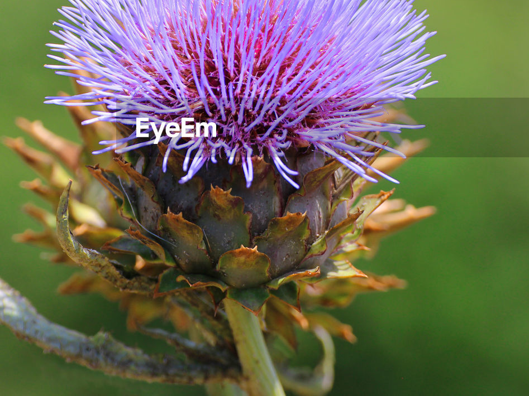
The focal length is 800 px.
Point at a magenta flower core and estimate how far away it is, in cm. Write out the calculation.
Pixel: (245, 43)
Endpoints: (53, 32), (439, 57)
Size in the image = √((439 - 53)² + (57 - 32)²) = 387 px
Actual size ≈ 9.8 cm
Distance = focal length · actual size / size in the image = 800 · 9.8 / 387 = 20.3 cm
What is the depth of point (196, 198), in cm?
19.6
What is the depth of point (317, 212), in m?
0.199
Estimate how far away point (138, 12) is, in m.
0.205
